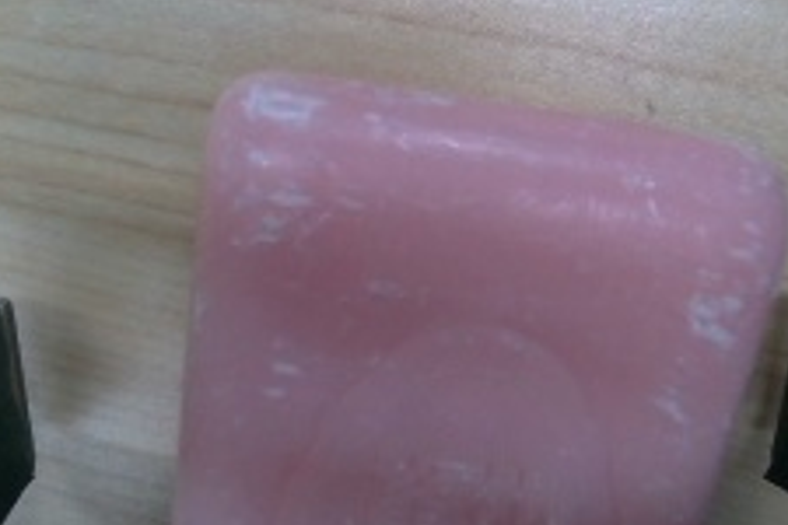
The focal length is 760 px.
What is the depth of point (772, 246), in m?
0.062
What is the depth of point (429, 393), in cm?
6.2
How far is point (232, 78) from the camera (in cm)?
8.6
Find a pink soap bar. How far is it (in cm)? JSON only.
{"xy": [478, 407], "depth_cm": 6.7}
